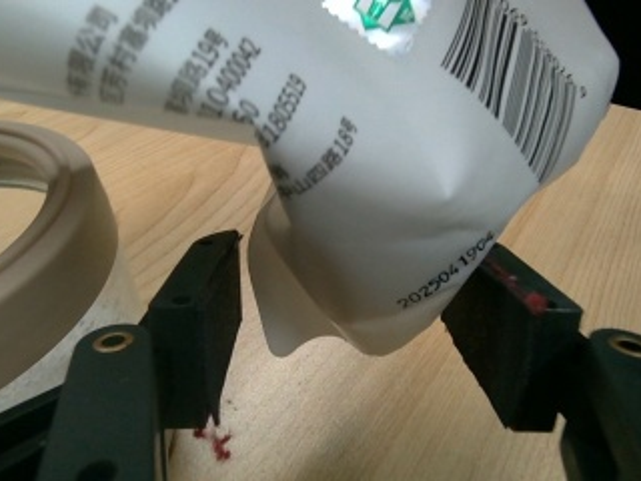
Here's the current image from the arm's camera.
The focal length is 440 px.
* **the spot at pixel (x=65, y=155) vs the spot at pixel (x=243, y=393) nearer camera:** The spot at pixel (x=65, y=155)
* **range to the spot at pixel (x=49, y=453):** 4 cm
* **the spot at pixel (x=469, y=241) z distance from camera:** 7 cm
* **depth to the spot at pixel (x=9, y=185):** 11 cm
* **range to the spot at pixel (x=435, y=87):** 6 cm
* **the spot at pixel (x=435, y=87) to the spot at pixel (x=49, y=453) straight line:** 6 cm
